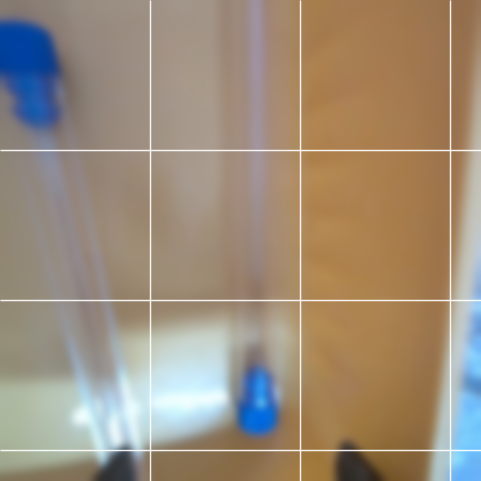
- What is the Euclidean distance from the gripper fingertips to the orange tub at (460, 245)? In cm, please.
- It measures 7.9 centimeters.
